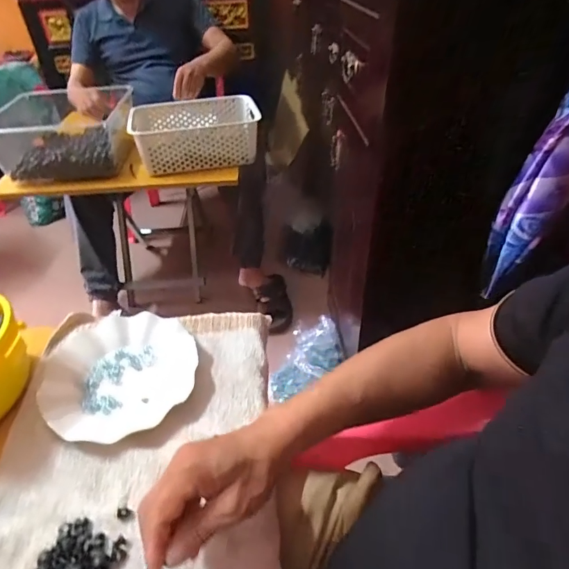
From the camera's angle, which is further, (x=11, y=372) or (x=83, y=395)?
(x=83, y=395)

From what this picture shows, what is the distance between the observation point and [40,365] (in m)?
0.516

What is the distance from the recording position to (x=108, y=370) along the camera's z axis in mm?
519

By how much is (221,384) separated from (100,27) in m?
1.420

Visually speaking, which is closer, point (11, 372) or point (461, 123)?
point (11, 372)

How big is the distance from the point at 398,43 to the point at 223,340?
20.45 inches

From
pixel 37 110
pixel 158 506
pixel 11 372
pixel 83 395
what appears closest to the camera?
pixel 158 506

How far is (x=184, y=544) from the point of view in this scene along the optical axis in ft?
1.026

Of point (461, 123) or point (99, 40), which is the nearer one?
point (461, 123)

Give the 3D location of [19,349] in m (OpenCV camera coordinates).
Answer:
(-0.300, 0.074, 0.454)

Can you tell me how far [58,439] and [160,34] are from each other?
1.466 m

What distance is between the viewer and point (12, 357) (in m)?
0.440

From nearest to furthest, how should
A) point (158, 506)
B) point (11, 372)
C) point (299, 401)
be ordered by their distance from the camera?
point (158, 506) → point (299, 401) → point (11, 372)

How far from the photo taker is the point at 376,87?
2.340 feet

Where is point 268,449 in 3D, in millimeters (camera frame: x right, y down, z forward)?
(-14, 135, 341)

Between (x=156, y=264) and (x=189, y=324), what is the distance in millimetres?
1158

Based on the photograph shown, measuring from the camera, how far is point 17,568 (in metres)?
0.359

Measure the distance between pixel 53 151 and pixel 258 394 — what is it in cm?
85.6

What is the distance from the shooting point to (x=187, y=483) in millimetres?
310

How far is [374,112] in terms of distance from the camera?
774mm

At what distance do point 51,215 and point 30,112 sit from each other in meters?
0.431

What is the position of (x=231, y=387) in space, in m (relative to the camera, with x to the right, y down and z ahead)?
(-0.067, 0.126, 0.506)

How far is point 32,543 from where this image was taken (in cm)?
37.5
